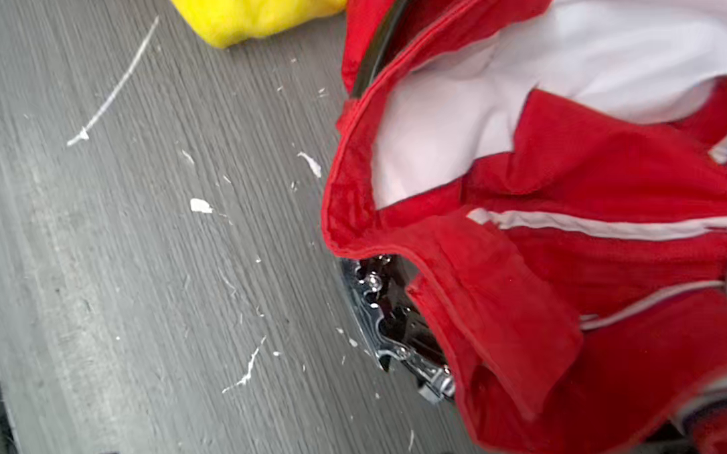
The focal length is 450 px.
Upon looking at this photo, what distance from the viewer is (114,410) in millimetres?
193

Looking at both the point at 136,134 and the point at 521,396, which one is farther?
the point at 136,134

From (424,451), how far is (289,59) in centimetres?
19.2

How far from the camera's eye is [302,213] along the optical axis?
222mm

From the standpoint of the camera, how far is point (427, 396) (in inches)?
8.50

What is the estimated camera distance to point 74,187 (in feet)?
0.65

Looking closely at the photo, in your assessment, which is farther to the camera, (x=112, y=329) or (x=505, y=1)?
(x=112, y=329)

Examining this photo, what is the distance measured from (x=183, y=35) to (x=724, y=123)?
239 millimetres

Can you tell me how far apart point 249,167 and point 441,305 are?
0.12m

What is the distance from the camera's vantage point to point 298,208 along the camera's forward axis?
0.728ft

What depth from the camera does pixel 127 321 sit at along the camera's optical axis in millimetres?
198

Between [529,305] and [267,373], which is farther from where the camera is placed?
[267,373]

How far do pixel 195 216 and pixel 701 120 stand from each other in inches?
8.54

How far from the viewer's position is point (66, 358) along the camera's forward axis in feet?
0.63

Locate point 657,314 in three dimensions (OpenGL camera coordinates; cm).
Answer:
(10.1, -2.9, -18.0)

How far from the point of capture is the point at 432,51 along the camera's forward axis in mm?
161

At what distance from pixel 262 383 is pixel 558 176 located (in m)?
0.15

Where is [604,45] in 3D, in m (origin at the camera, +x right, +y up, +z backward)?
(0.093, 0.068, -0.197)

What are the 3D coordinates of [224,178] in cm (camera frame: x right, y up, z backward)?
(-7.0, 2.2, -21.5)

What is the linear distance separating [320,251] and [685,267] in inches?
5.61

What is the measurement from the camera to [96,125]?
0.669 feet
